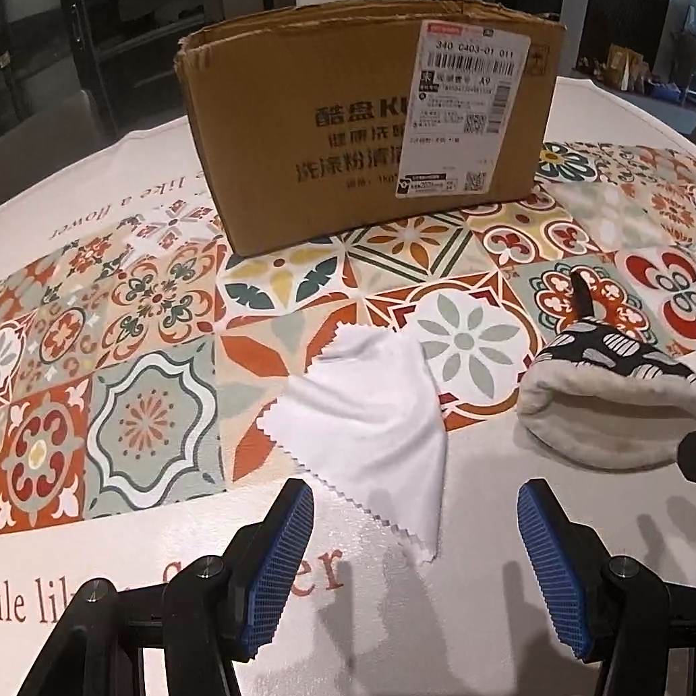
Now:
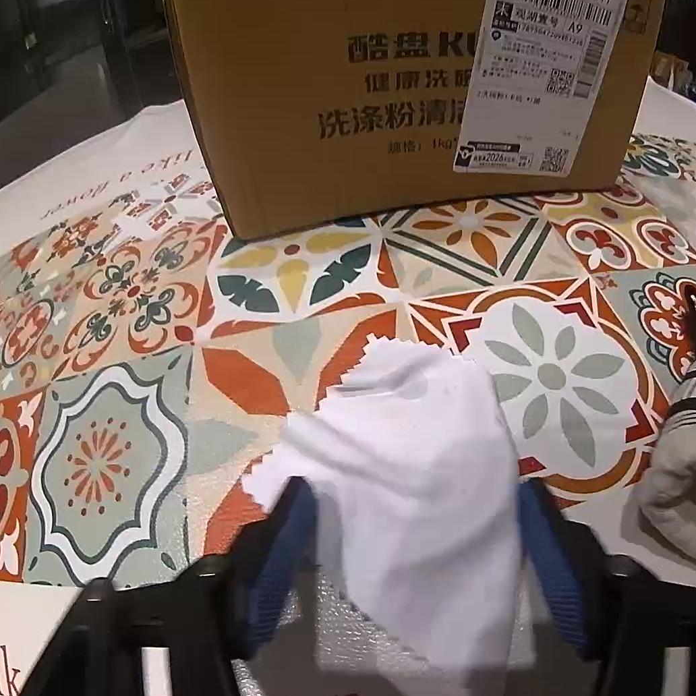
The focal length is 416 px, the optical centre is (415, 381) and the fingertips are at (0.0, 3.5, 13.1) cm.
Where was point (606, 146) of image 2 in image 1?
[518, 166]
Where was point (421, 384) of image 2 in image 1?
[375, 352]
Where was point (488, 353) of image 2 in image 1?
[419, 328]
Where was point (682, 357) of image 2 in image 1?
[568, 324]
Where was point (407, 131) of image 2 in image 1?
[360, 172]
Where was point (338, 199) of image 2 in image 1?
[311, 224]
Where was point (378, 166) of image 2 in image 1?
[340, 199]
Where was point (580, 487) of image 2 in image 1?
[482, 411]
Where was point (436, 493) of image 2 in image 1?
[386, 418]
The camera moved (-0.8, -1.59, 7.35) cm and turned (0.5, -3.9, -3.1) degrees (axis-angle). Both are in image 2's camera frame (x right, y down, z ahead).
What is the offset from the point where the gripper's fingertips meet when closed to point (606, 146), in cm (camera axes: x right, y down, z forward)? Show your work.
Match in image 1: (518, 166)
Lens distortion: too large to triangulate
Depth ≈ 19.5 cm
Right of the camera ≈ 11.1 cm
Down from the camera ≈ -13.7 cm
From the fingertips = (right, down, depth) - fingertips = (11.1, -13.7, 19.5) - (0.0, 3.5, 13.1) = (11.1, -17.2, 6.4) cm
Would the fingertips close on that exact spot? no
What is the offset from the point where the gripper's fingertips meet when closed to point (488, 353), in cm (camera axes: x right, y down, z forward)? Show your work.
Match in image 1: (419, 328)
Lens distortion: small
Without the rotation = (419, 328) rotated by (-0.5, 3.9, 3.1) degrees = (450, 333)
Shift in x = 450 - 488 = -38 px
Pixels from centre = 450 - 415 = 35 px
Depth = (focal length · move right - pixels from centre · move ahead) / shift = (416 · (-0.8) - 35 · 7.35) / (-38) = (-332.8 - 257.25) / (-38) = -590.05 / (-38) = 15.5 cm
Right of the camera = (x - centre x) · depth / focal length = (488 - 415) · 15.5 / 416 = 2.7 cm
Down from the camera = (y - centre y) · depth / focal length = (353 - 381) · 15.5 / 416 = -1.0 cm
From the fingertips = (right, down, depth) - fingertips = (2.7, -1.0, 15.5) - (0.0, 3.5, 13.1) = (2.7, -4.5, 2.4) cm
Would the fingertips close on that exact spot? no
